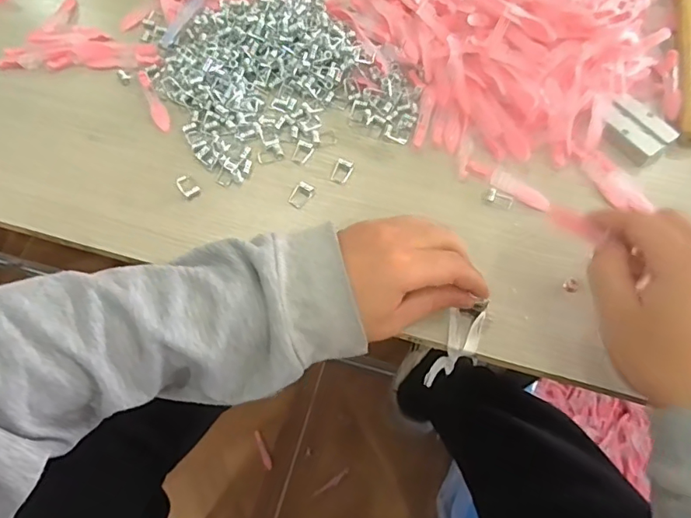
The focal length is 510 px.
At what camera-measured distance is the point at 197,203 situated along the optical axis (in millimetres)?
447

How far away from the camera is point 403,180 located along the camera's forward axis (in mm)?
458

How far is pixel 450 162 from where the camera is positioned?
0.462m

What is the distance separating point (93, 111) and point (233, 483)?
80.7 cm

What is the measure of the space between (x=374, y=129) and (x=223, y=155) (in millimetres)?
143

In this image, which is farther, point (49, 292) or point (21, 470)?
point (49, 292)

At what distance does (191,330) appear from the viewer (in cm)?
31.9

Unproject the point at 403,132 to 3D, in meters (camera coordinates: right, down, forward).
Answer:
(0.055, -0.119, 0.477)

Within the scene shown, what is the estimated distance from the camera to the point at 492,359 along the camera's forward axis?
38.9 centimetres

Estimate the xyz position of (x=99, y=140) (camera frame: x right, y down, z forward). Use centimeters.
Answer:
(-24.5, -11.8, 49.9)

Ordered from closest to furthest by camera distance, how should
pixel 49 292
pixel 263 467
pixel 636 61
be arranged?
pixel 49 292 < pixel 636 61 < pixel 263 467

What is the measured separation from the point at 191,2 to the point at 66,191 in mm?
245

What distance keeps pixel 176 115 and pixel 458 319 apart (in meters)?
0.325

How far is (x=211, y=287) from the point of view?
0.331 m

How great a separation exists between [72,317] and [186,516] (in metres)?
0.856

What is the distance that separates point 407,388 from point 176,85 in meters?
0.525

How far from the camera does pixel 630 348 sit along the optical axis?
302 millimetres

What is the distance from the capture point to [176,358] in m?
0.337

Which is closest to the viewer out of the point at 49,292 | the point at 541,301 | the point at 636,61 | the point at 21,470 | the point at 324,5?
the point at 21,470

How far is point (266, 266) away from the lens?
334 mm

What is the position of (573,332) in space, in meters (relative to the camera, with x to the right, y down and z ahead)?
(0.174, 0.056, 0.396)

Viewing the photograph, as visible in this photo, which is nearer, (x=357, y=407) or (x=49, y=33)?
(x=49, y=33)
